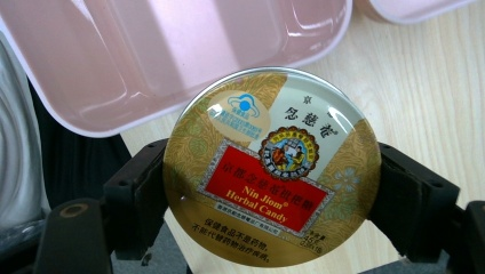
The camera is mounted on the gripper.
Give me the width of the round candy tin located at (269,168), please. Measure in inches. Around 2.4 inches
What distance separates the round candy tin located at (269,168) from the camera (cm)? Around 6.9 centimeters
